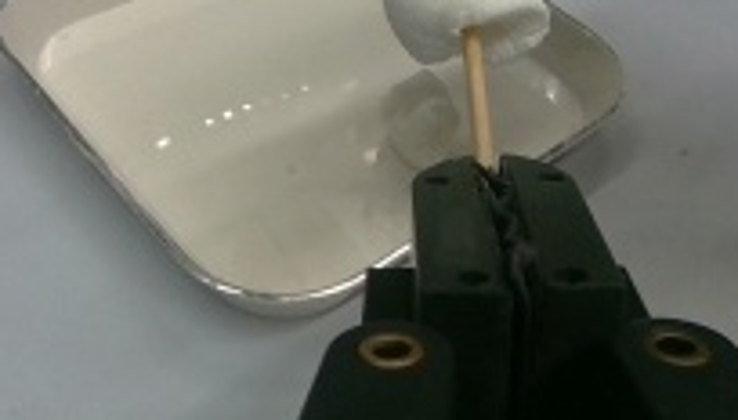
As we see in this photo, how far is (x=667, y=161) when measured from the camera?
0.796 ft

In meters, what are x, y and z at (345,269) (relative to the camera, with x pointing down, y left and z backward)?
(0.015, 0.006, -0.205)

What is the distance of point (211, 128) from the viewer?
235 mm

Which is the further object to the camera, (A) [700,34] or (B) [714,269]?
(A) [700,34]

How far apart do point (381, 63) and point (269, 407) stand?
12.5cm

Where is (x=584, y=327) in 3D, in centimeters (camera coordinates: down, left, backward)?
(1.1, -2.1, -7.4)

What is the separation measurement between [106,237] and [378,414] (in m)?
0.16

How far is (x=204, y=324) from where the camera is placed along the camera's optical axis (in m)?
0.20

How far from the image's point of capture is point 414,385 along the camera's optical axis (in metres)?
0.07

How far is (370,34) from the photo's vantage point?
0.885 feet

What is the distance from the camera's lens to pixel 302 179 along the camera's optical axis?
0.22 m

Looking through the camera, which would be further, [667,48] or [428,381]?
[667,48]

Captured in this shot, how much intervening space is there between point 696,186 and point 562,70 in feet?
0.19

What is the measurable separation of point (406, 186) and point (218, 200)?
0.173ft

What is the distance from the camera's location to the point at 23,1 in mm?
243

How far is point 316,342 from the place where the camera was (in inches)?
7.60

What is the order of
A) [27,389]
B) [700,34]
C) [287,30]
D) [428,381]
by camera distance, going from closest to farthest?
[428,381]
[27,389]
[287,30]
[700,34]

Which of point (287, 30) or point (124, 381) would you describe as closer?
point (124, 381)

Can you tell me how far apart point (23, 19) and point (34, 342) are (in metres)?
0.11

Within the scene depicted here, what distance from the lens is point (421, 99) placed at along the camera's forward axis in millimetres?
249

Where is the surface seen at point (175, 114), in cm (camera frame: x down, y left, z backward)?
(-2.9, 5.7, -23.8)

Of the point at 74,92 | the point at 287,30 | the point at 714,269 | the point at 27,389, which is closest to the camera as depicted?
the point at 27,389

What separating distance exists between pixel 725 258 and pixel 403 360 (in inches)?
6.99
